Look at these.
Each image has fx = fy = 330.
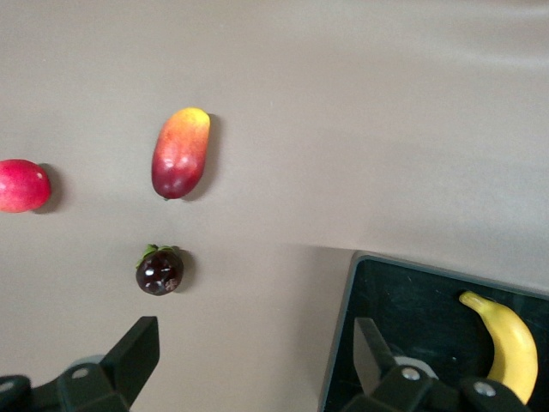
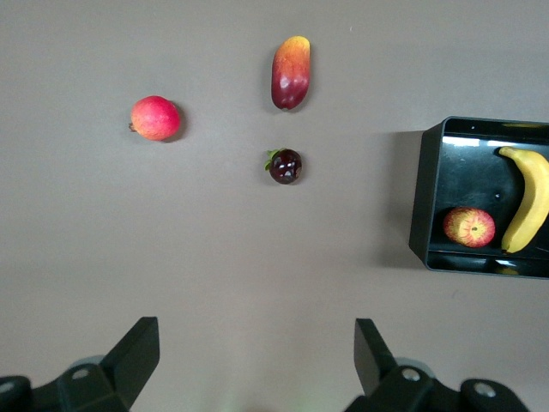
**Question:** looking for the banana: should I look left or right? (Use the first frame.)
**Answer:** right

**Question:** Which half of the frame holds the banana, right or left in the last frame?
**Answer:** right

